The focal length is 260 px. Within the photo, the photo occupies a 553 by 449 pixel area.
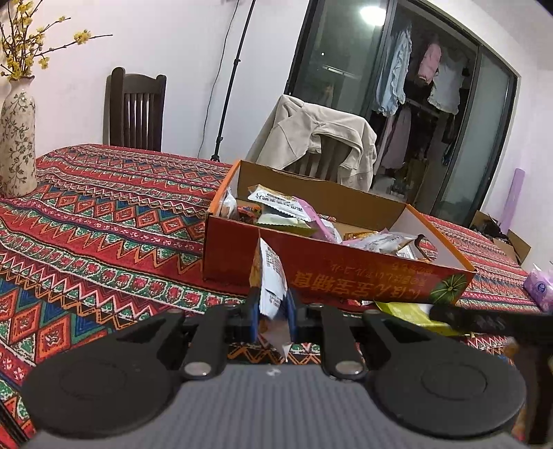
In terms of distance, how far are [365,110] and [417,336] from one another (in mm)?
2087

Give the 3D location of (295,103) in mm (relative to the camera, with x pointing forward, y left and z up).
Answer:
(1050, -94, 564)

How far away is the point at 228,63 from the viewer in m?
1.435

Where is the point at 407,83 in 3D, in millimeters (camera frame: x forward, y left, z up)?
(2356, -1553, 1700)

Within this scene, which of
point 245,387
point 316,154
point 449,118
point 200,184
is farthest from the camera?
point 449,118

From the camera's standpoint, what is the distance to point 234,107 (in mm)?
1623

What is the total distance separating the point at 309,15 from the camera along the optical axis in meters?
1.427

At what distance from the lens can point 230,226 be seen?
0.215m

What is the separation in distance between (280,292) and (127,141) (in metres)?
0.873

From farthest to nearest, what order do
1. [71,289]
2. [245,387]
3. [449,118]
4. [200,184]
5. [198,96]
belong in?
1. [449,118]
2. [198,96]
3. [200,184]
4. [71,289]
5. [245,387]

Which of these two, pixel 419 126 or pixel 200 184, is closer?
pixel 200 184

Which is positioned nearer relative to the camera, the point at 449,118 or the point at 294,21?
the point at 294,21

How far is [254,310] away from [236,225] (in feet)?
0.387

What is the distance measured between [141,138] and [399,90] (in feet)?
7.883

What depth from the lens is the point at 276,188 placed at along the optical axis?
1.425 feet

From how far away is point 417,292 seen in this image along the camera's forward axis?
25.9 centimetres

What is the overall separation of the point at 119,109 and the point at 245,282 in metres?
0.732

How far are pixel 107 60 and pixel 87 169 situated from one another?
0.412 metres

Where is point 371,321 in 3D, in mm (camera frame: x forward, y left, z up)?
(85, -35, -33)

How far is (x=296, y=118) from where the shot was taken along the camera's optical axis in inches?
42.11

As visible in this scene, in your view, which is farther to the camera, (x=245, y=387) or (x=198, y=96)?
(x=198, y=96)

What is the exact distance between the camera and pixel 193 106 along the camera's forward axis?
1.357 metres

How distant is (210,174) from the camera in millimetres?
526
